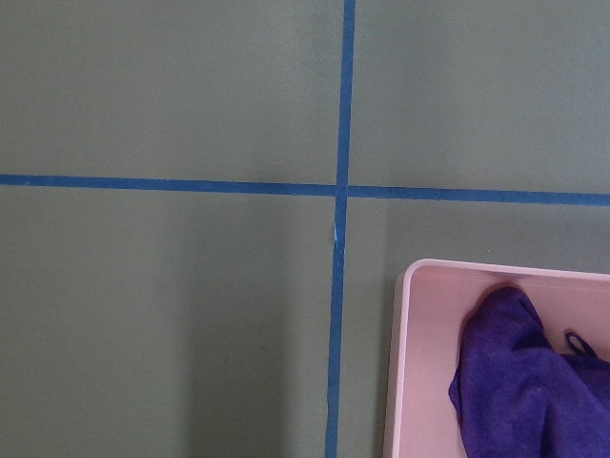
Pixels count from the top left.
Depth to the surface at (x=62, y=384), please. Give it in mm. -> 393 mm
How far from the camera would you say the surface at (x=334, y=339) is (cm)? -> 38.1 cm
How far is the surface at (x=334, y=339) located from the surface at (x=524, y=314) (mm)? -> 154 mm
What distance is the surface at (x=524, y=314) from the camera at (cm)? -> 34.5 cm
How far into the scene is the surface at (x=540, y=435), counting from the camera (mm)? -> 326 mm
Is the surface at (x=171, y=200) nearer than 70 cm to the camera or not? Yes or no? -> yes
